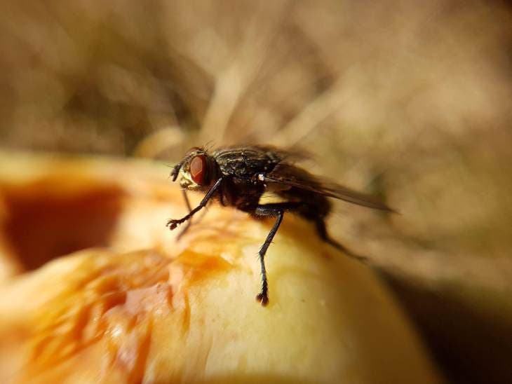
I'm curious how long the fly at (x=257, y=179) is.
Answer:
Roughly 1.0 centimetres at its longest.
